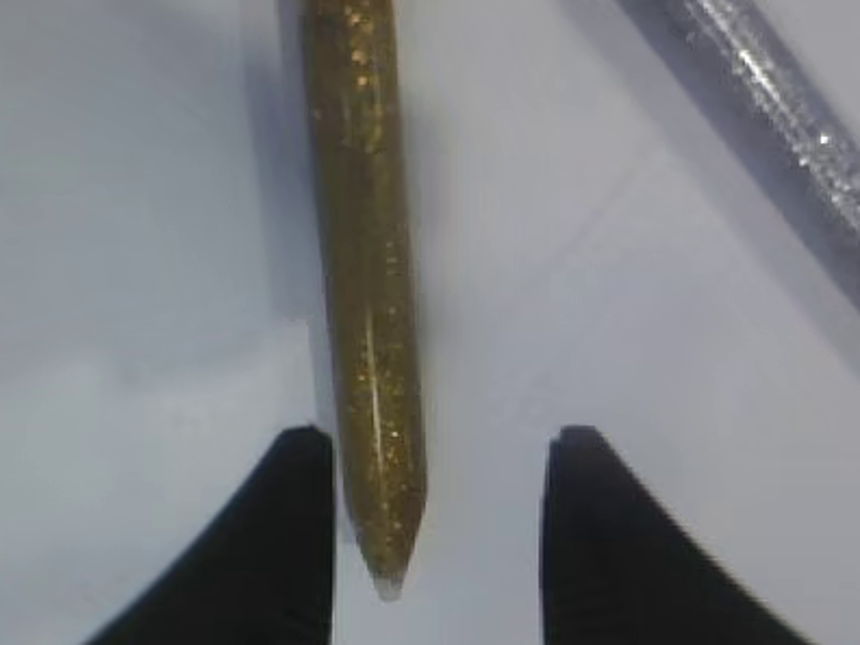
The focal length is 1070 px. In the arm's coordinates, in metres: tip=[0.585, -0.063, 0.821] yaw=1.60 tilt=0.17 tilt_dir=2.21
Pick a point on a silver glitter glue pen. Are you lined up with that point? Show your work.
Silver glitter glue pen: pixel (748, 85)
Going straight down, the gripper lands at: (397, 342)
Error right in the image ≈ 0.057 m
Error up in the image ≈ 0.038 m
Image right, in the arm's axes = (cos(yaw), sin(yaw)) = (cos(1.60), sin(1.60)) = (-0.029, 1.000)
Image up, in the arm's axes = (-sin(yaw), cos(yaw)) = (-1.000, -0.029)
Move = error right · image right + error up · image up = 0.057 · (-0.029, 1.000) + 0.038 · (-1.000, -0.029) = (-0.040, 0.056) m
New position = tip + move = (0.585, -0.063) + (-0.040, 0.056) = (0.545, -0.007) m
Length of the move = √((-0.040)² + 0.056²) = 0.069 m
Lined up (within 0.02 m)? 0.069 ≥ 0.02, so no
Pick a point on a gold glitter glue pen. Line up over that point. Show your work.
Gold glitter glue pen: pixel (363, 174)
Going straight down, the gripper lands at: (397, 342)
Error right in the image ≈ -0.004 m
Error up in the image ≈ 0.027 m
Image right, in the arm's axes = (cos(yaw), sin(yaw)) = (cos(1.60), sin(1.60)) = (-0.029, 1.000)
Image up, in the arm's axes = (-sin(yaw), cos(yaw)) = (-1.000, -0.029)
Move = error right · image right + error up · image up = -0.004 · (-0.029, 1.000) + 0.027 · (-1.000, -0.029) = (-0.027, -0.005) m
New position = tip + move = (0.585, -0.063) + (-0.027, -0.005) = (0.558, -0.068) m
Length of the move = √((-0.027)² + (-0.005)²) = 0.027 m
Lined up to begin with (within 0.02 m)? 0.027 ≥ 0.02, so no
